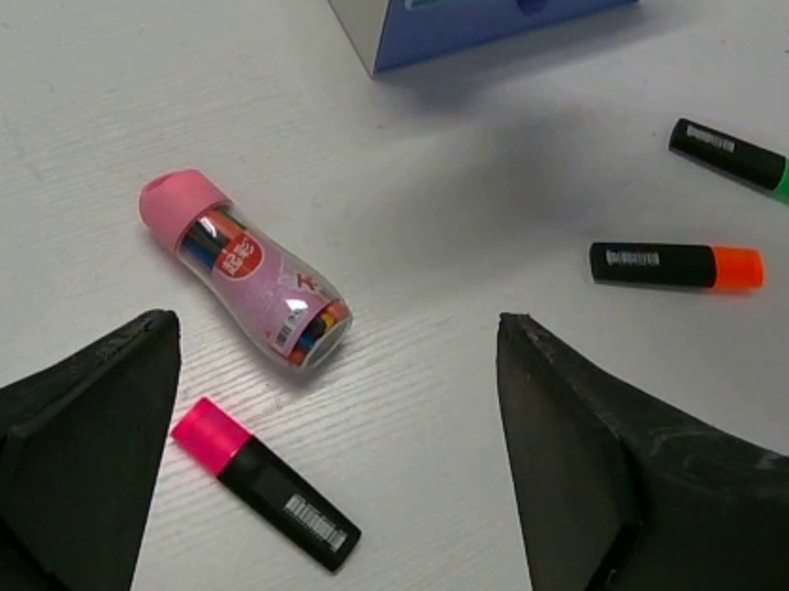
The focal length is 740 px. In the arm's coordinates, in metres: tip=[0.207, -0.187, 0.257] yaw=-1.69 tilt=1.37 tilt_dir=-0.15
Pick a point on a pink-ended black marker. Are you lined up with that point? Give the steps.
Pink-ended black marker: pixel (266, 486)
Spot straight below the gripper: (270, 503)
Offset right in the picture ≈ -0.003 m
Offset up in the picture ≈ 0.008 m
Picture right, in the arm's axes = (cos(yaw), sin(yaw)) = (cos(-1.69), sin(-1.69)) = (-0.119, -0.993)
Picture up, in the arm's axes = (-sin(yaw), cos(yaw)) = (0.993, -0.119)
Move = offset right * picture right + offset up * picture up = -0.003 * (-0.119, -0.993) + 0.008 * (0.993, -0.119) = (0.008, 0.002) m
New position = tip + move = (0.207, -0.187) + (0.008, 0.002) = (0.215, -0.185) m
Length of the move = sqrt(0.008^2 + 0.002^2) = 0.008 m
Lined up (within 0.02 m)? 0.008 < 0.02, so yes
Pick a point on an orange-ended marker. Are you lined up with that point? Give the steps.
Orange-ended marker: pixel (676, 268)
Spot straight below the gripper: (270, 503)
Offset right in the picture ≈ 0.233 m
Offset up in the picture ≈ 0.140 m
Picture right, in the arm's axes = (cos(yaw), sin(yaw)) = (cos(-1.69), sin(-1.69)) = (-0.119, -0.993)
Picture up, in the arm's axes = (-sin(yaw), cos(yaw)) = (0.993, -0.119)
Move = offset right * picture right + offset up * picture up = 0.233 * (-0.119, -0.993) + 0.140 * (0.993, -0.119) = (0.111, -0.248) m
New position = tip + move = (0.207, -0.187) + (0.111, -0.248) = (0.318, -0.435) m
Length of the move = sqrt(0.111^2 + (-0.248)^2) = 0.272 m
Lined up (within 0.02 m)? 0.272 >= 0.02, so no
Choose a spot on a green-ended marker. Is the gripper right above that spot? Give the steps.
Green-ended marker: pixel (750, 160)
Spot straight below the gripper: (270, 503)
Offset right in the picture ≈ 0.299 m
Offset up in the picture ≈ 0.222 m
Picture right, in the arm's axes = (cos(yaw), sin(yaw)) = (cos(-1.69), sin(-1.69)) = (-0.119, -0.993)
Picture up, in the arm's axes = (-sin(yaw), cos(yaw)) = (0.993, -0.119)
Move = offset right * picture right + offset up * picture up = 0.299 * (-0.119, -0.993) + 0.222 * (0.993, -0.119) = (0.185, -0.323) m
New position = tip + move = (0.207, -0.187) + (0.185, -0.323) = (0.392, -0.510) m
Length of the move = sqrt(0.185^2 + (-0.323)^2) = 0.372 m
Lined up (within 0.02 m)? 0.372 >= 0.02, so no
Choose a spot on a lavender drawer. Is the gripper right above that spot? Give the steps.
Lavender drawer: pixel (507, 21)
Spot straight below the gripper: (270, 503)
Offset right in the picture ≈ 0.140 m
Offset up in the picture ≈ 0.317 m
Picture right, in the arm's axes = (cos(yaw), sin(yaw)) = (cos(-1.69), sin(-1.69)) = (-0.119, -0.993)
Picture up, in the arm's axes = (-sin(yaw), cos(yaw)) = (0.993, -0.119)
Move = offset right * picture right + offset up * picture up = 0.140 * (-0.119, -0.993) + 0.317 * (0.993, -0.119) = (0.298, -0.177) m
New position = tip + move = (0.207, -0.187) + (0.298, -0.177) = (0.505, -0.364) m
Length of the move = sqrt(0.298^2 + (-0.177)^2) = 0.347 m
Lined up (within 0.02 m)? 0.347 >= 0.02, so no
